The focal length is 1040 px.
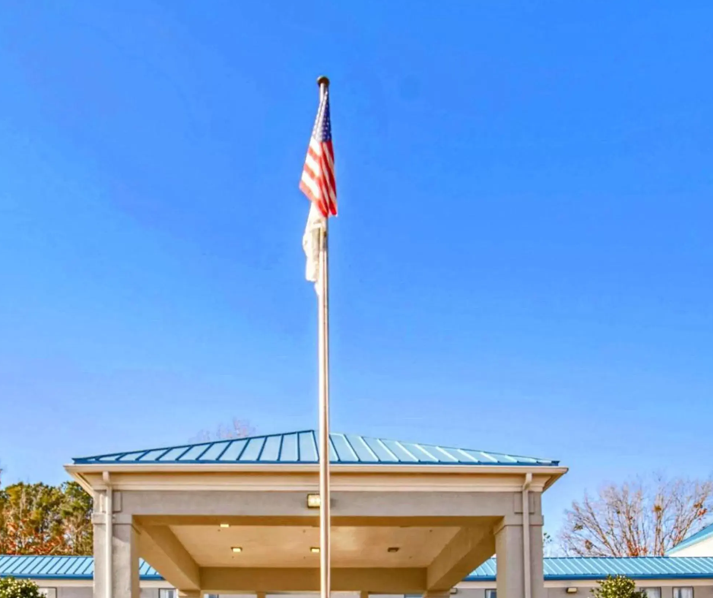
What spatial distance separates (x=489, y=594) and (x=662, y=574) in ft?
18.6

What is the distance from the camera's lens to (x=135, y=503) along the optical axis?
52.6 ft

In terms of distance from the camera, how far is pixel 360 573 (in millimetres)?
27069

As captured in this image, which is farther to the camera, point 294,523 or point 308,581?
point 308,581

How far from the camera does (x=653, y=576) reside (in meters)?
33.1

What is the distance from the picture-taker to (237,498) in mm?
16129

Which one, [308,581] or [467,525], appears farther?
[308,581]

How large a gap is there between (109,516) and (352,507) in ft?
12.4

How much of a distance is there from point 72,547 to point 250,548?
27468 mm

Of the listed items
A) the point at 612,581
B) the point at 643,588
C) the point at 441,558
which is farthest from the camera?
the point at 643,588

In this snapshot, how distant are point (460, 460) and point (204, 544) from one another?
811 cm

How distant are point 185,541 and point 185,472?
6.41 meters

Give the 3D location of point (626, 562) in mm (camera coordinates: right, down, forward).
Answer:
(9272, 9050, 35347)

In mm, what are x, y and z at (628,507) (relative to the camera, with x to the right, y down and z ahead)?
(13439, 10307, 50999)

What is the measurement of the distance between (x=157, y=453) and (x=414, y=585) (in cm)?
1262

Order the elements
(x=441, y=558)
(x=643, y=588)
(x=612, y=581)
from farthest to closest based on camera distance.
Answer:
(x=643, y=588) > (x=441, y=558) > (x=612, y=581)

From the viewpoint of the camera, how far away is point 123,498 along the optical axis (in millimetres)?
16009

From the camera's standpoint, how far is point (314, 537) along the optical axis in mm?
21899

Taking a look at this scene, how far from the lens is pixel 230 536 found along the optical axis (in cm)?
2132

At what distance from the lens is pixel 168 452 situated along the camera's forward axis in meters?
16.9

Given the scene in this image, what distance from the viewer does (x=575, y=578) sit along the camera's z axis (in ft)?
108

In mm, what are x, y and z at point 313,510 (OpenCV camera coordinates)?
(-673, 3314, 16046)

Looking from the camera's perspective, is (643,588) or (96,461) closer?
(96,461)
